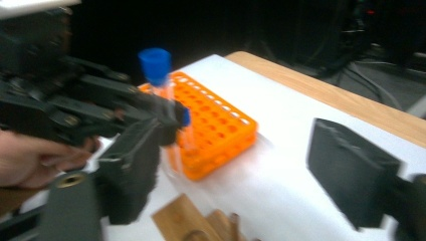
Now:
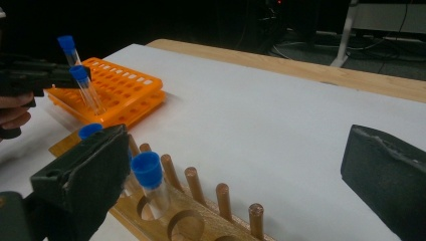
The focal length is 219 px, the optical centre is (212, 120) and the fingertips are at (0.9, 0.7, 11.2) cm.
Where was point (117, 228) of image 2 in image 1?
out of view
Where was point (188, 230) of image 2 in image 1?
out of view
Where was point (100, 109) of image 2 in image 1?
[193, 148]
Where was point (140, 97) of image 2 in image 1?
[234, 141]
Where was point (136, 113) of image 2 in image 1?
[225, 157]
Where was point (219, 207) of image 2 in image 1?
out of view
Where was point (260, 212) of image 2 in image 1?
out of view
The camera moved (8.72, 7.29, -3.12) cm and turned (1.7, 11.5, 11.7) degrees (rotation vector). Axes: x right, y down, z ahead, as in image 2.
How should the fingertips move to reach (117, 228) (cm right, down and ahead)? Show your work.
Match in image 1: out of view, so can't triangulate
Depth by eye ≈ 22.9 cm
Right of the camera ≈ -10.1 cm
Down from the camera ≈ 11.4 cm
From the fingertips = (right, down, depth) - fingertips = (-10.1, 11.4, 22.9) - (0.9, 0.7, 11.2) = (-11.0, 10.7, 11.7) cm
Would the fingertips close on that exact spot? no
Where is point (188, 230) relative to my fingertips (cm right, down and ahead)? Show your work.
Match in image 1: out of view, so can't triangulate
Depth by eye ≈ 16.6 cm
Right of the camera = (x - centre x) · depth / focal length = (188 - 212) · 16.6 / 219 = -1.8 cm
Down from the camera = (y - centre y) · depth / focal length = (230 - 120) · 16.6 / 219 = 8.3 cm
From the fingertips = (right, down, depth) - fingertips = (-1.8, 8.3, 16.6) - (0.9, 0.7, 11.2) = (-2.7, 7.6, 5.4) cm
Would the fingertips close on that exact spot? no
